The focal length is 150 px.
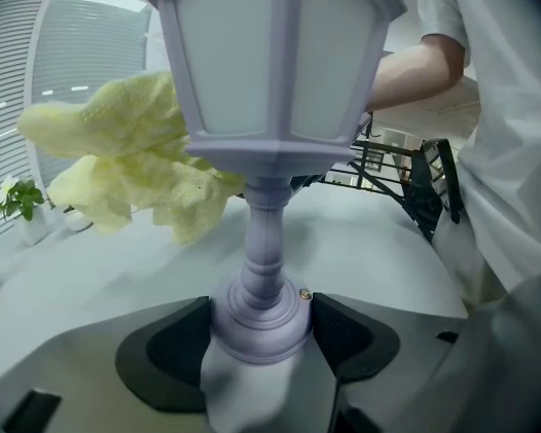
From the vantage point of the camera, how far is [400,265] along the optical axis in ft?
0.509

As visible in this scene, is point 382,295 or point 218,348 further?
point 382,295

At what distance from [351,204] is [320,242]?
0.611 ft

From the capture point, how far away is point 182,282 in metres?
0.126

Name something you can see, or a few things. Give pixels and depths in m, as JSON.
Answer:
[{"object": "lamp", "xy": [274, 78], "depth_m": 0.030}]

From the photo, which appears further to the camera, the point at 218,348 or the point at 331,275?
the point at 331,275

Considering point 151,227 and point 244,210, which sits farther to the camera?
point 244,210

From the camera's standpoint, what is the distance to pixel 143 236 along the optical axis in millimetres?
182

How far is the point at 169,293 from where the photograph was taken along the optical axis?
11.2cm

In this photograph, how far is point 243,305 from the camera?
0.246 feet

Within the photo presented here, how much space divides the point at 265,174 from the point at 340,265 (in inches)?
5.98

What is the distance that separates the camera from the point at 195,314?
0.064 metres

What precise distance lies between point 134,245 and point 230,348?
0.618 ft

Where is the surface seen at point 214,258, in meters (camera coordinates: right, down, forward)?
(-0.061, 0.046, 0.159)

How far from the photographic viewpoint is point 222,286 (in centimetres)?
8.7

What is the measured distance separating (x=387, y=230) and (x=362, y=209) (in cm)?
8.5

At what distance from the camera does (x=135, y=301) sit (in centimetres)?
9.7

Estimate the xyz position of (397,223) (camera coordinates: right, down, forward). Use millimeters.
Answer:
(245, 13, 253)
